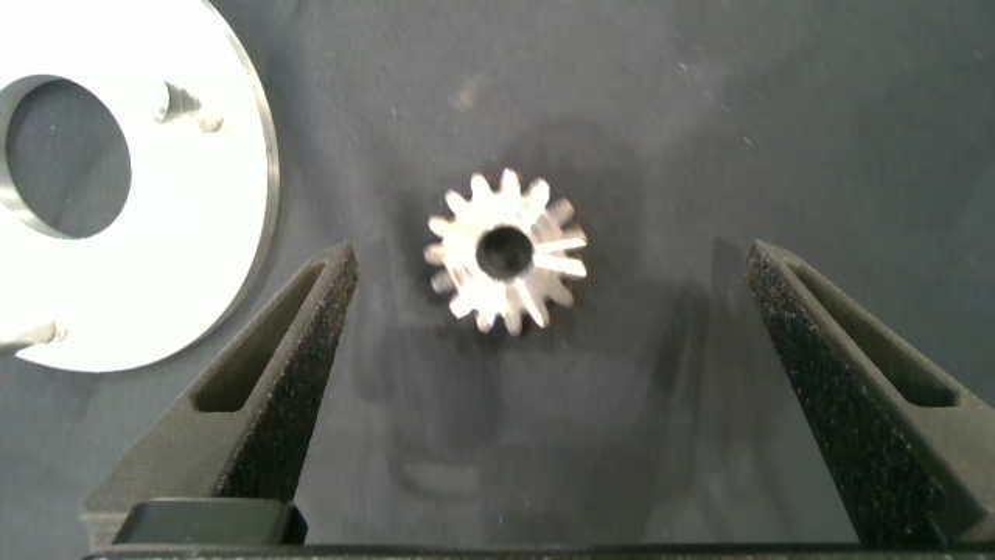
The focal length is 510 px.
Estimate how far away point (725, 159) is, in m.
0.15
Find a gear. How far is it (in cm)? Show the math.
Pixel: (513, 285)
Edges: (451, 299), (565, 200)
Apparent span = √((565 - 451)² + (299 - 200)²) = 151 px
True span ≈ 4.1 cm
Depth = focal length × true span / apparent span = 510 × 4.1 / 151 = 13.8 cm
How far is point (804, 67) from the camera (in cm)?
13.9
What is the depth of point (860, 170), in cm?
14.3
